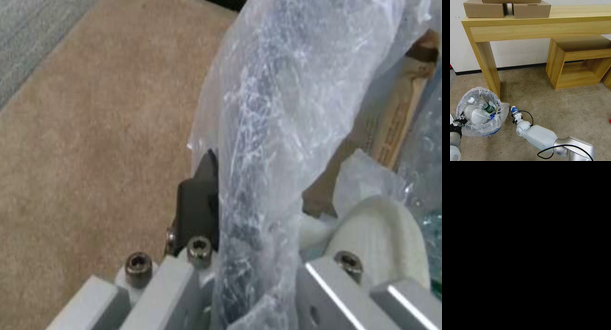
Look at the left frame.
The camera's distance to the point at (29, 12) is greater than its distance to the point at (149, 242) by 23.6 cm.
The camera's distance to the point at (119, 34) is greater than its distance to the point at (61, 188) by 25.5 cm.
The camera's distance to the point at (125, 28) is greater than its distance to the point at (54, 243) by 32.4 cm.
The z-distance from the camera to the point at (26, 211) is 45.5 cm.
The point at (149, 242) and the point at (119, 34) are 45.1 cm apart.
